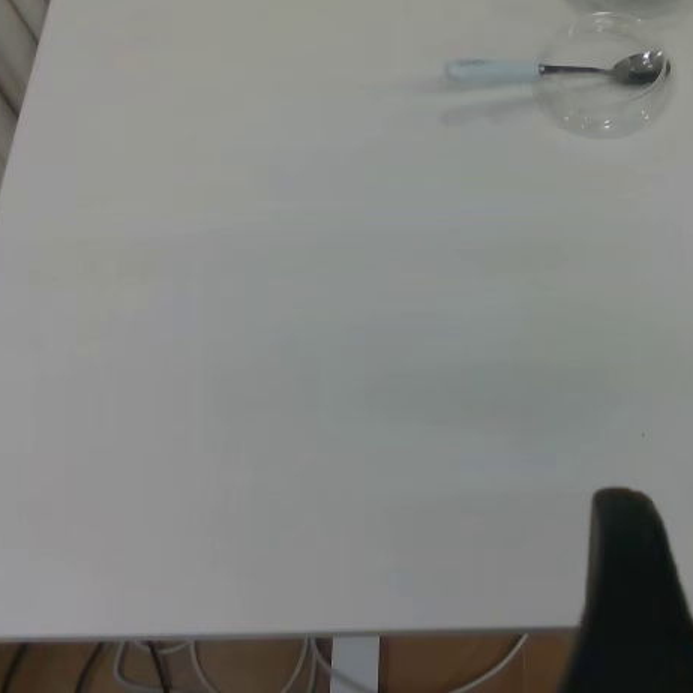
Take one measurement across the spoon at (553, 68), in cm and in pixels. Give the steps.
Actual size ≈ 14.1 cm
Edge pixels: (446, 68), (669, 68)
Size in pixels = 669 - 446 = 223 px
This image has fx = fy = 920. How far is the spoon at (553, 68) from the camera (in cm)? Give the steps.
Depth = focal length · actual size / size in pixels = 920 · 14.1 / 223 = 58.2 cm
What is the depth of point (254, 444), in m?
0.49
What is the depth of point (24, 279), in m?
0.54
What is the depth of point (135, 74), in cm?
59.9
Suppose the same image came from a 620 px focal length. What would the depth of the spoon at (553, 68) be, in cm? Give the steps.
Depth = focal length · actual size / size in pixels = 620 · 14.1 / 223 = 39.2 cm
